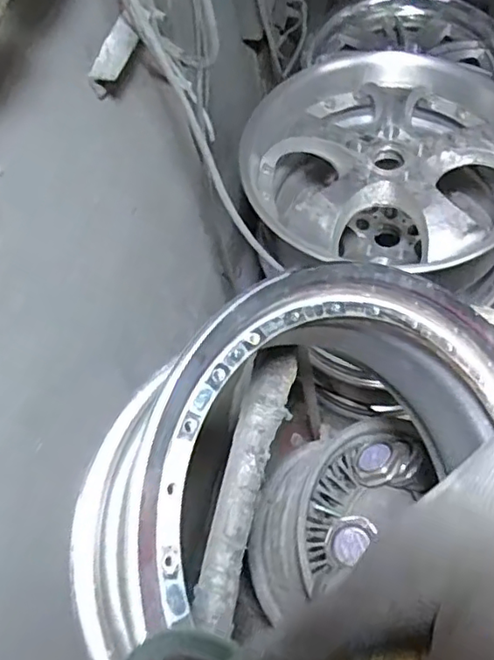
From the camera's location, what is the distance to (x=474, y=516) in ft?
0.733

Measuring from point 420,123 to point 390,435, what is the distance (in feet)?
1.941

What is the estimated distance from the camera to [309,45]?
1.247m

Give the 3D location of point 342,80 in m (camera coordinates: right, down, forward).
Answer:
(0.176, -0.459, 1.043)

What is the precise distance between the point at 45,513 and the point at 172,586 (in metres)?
0.372

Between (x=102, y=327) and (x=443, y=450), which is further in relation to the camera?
(x=102, y=327)

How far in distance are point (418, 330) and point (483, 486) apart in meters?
0.368

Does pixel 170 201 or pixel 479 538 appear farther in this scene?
pixel 170 201

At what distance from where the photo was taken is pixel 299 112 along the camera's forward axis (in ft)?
3.472

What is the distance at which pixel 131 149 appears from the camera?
77.3 cm

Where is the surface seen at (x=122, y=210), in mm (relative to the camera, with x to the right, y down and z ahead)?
(-156, -159, 797)

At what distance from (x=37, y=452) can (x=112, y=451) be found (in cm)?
16.3

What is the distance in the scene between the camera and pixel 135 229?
834 millimetres

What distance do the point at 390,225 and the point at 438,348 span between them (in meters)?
0.600

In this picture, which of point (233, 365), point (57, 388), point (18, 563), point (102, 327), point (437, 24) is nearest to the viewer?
point (233, 365)

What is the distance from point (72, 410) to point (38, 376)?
3.91 inches

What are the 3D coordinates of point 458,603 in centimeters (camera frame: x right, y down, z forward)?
(7.4, 9.4, 20.8)

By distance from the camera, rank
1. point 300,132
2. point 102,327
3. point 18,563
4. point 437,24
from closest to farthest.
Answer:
point 18,563 < point 102,327 < point 300,132 < point 437,24

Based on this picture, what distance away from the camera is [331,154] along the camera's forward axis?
0.977 metres

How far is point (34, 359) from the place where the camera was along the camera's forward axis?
708 millimetres

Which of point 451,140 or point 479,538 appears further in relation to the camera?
point 451,140

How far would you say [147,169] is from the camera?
0.818 meters

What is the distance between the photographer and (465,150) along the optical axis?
0.931 meters
